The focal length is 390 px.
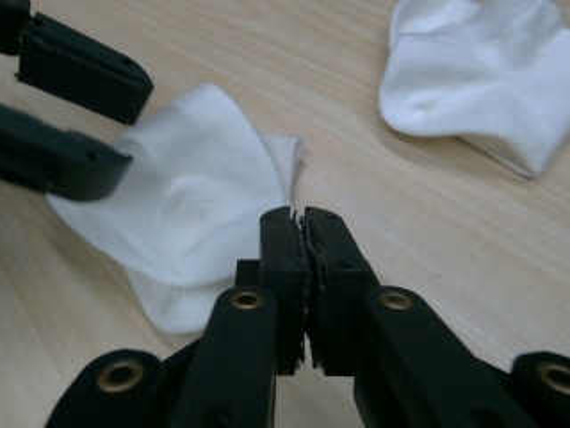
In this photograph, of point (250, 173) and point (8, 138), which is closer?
point (8, 138)

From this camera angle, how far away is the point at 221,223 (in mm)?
151

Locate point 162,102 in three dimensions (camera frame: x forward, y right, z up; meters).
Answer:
(0.198, -0.064, 0.058)

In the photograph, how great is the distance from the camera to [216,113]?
0.159 m

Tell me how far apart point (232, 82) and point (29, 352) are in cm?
15.4

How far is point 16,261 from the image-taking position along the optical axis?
0.156 meters

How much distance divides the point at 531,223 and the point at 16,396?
202mm

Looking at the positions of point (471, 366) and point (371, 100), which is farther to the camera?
point (371, 100)

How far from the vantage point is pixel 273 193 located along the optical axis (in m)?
0.155

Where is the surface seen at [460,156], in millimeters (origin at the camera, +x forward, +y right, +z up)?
(173, 76, 25)

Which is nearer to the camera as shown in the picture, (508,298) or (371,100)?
(508,298)

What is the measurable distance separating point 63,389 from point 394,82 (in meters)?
0.179

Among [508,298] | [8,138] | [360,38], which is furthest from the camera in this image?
[360,38]

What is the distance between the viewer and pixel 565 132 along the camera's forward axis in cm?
16.5

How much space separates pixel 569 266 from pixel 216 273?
5.04 inches

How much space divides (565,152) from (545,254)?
0.053m

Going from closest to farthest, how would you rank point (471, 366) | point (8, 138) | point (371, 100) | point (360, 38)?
point (471, 366) → point (8, 138) → point (371, 100) → point (360, 38)

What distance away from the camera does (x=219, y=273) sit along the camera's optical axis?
0.434 feet

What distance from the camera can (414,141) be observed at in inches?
7.04

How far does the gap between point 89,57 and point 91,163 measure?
4.0 cm

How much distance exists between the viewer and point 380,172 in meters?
0.171

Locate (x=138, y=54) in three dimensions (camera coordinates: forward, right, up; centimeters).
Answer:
(22.1, -8.6, 9.3)

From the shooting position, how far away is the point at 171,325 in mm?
131
